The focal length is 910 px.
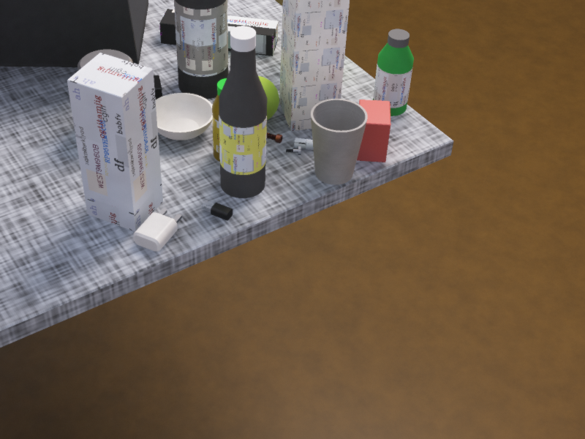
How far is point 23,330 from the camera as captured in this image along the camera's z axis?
3.423 ft

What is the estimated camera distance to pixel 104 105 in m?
1.029

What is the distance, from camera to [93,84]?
3.363 ft

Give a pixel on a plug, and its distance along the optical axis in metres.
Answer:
(217,210), 1.165 metres

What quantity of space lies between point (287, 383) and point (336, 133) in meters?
1.077

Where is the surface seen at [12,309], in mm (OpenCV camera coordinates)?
(-321, 103, 1044)

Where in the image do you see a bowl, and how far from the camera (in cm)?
(183,115), 132.3 cm

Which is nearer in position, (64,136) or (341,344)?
(64,136)

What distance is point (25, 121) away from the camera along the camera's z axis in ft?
4.291

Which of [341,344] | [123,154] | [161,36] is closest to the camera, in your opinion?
[123,154]

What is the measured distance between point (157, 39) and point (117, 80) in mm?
475

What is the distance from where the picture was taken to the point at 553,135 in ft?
9.416

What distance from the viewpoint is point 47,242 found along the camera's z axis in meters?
1.127

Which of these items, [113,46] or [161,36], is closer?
[113,46]

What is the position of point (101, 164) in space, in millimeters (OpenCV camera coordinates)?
(-229, -66, 1094)

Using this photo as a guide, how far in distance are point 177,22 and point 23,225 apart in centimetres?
37.0

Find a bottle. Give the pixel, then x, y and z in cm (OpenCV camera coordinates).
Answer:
(243, 121), at (-6.0, -12.1, 111.8)

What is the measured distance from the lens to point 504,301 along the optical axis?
2.333m

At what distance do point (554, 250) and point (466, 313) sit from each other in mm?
364

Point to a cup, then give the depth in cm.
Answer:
(336, 144), 117.3 cm

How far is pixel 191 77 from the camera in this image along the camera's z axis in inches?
52.91
